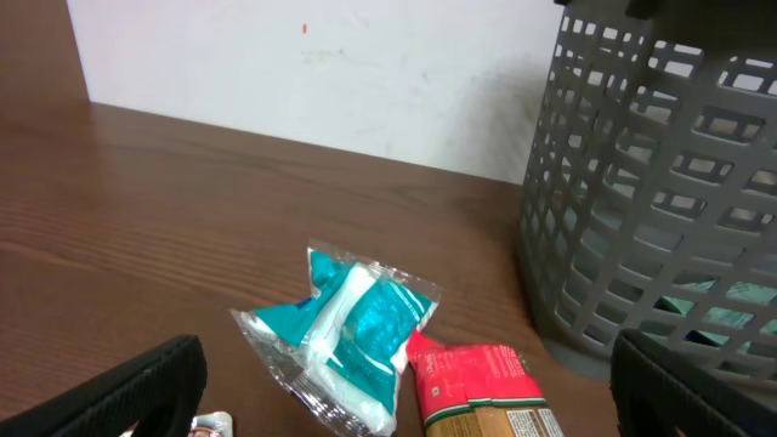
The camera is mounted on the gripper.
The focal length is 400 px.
What's the spacing between the jaw tips and the dark grey lattice basket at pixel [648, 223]? A rough figure will do. Spell it out.
Twenty centimetres
State the lateral offset of the blue-and-white pack with respect to the gripper tips. A rough figure will do. Spell it out.
Left: four centimetres
Is the gripper going to be short of the blue-and-white pack even after moving 7 centimetres in the direction it points?
Yes
